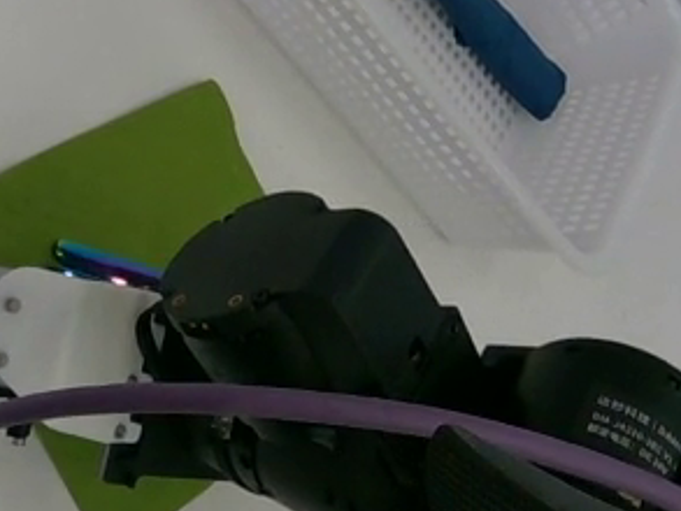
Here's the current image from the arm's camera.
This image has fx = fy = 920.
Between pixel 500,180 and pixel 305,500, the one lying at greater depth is pixel 500,180.
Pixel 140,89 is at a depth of 51.0 centimetres.
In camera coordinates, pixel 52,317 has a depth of 31.0 centimetres.
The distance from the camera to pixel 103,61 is 49.7 centimetres.
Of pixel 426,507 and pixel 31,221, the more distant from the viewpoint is pixel 31,221.
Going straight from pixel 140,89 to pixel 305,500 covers 29.3 centimetres.
